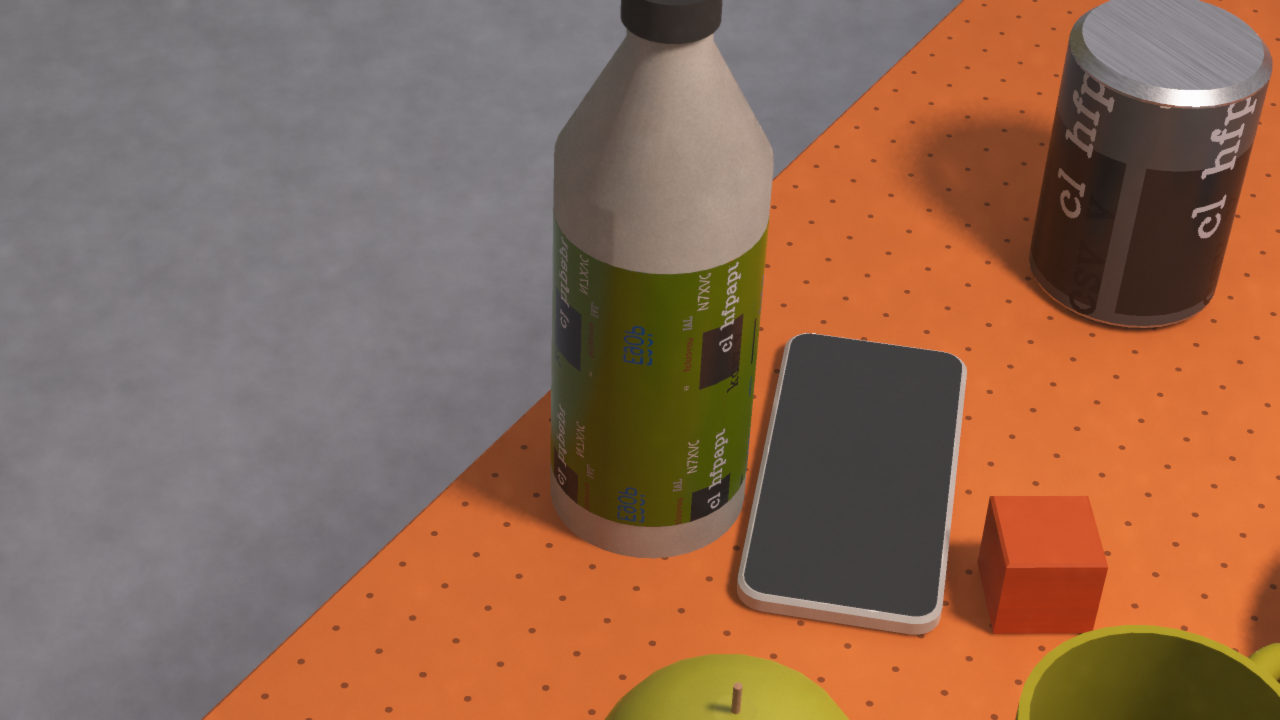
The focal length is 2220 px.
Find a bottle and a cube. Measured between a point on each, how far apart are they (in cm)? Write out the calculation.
Bottle: at (657, 289), depth ≈ 68.0 cm
Cube: at (1041, 564), depth ≈ 71.4 cm
Gap in the image plane ≈ 15.2 cm
Depth gap = 71.4 - 68.0 = 3.4 cm
Distance = √(gap in the image plane² + depth gap²) = √(15.2² + 3.4²) = 15.6 cm
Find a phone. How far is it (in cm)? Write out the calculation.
Position in the image: (856, 485)
Edges: (760, 469), (953, 496)
Apparent size = √((953 - 760)² + (496 - 469)²) = 195 px
True size ≈ 6.8 cm
Depth = focal length × true size / apparent size = 2220 × 6.8 / 195 = 77.4 cm
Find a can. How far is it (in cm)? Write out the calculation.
Position in the image: (1147, 160)
Edges: (1049, 143), (1243, 179)
Apparent size = √((1243 - 1049)² + (179 - 143)²) = 197 px
True size ≈ 7.2 cm
Depth = focal length × true size / apparent size = 2220 × 7.2 / 197 = 81.1 cm
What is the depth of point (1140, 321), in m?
0.852
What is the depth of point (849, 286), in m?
0.874
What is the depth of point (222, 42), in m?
2.480
